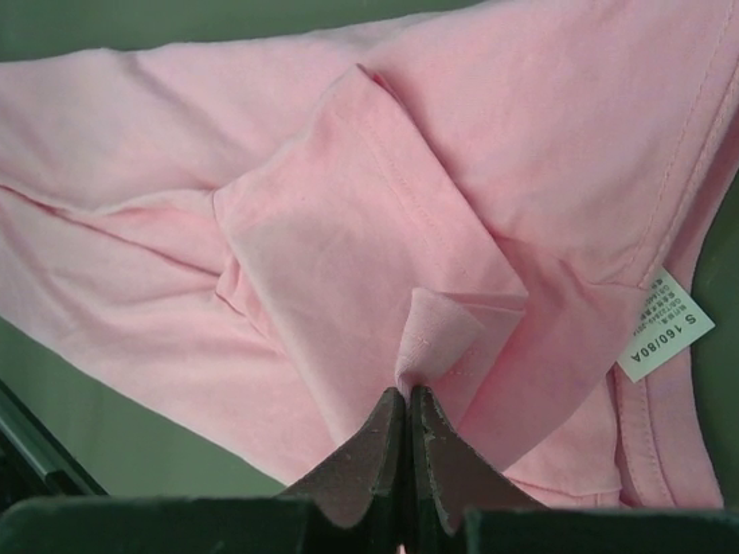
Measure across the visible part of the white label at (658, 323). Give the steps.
Real size ≈ 2.9 cm
Edges: (618, 359), (689, 296)
Size in the image = √((689 − 618)² + (359 − 296)²) = 95 px
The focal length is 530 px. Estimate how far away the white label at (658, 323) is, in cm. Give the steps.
Distance from the camera = focal length × real size / size in the image = 530 × 2.9 / 95 = 16.2 cm
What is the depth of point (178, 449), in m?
0.33
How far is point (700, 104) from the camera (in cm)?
15.6
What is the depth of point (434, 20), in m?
0.20
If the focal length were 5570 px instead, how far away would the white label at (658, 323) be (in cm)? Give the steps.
Distance from the camera = focal length × real size / size in the image = 5570 × 2.9 / 95 = 170.0 cm
